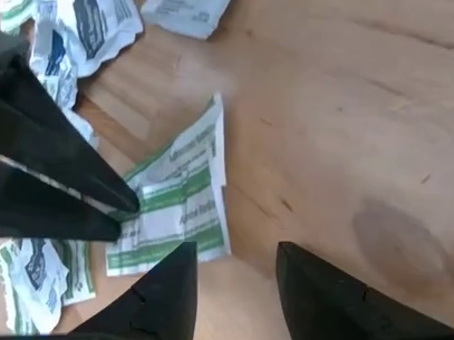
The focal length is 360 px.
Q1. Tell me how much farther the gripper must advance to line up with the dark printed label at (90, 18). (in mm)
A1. 109 mm

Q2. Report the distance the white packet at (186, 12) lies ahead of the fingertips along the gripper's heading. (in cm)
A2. 6.3 cm

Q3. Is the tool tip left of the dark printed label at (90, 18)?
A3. no

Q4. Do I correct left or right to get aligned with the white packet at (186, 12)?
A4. left

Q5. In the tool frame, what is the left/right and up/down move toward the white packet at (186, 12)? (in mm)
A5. left 19 mm, up 72 mm

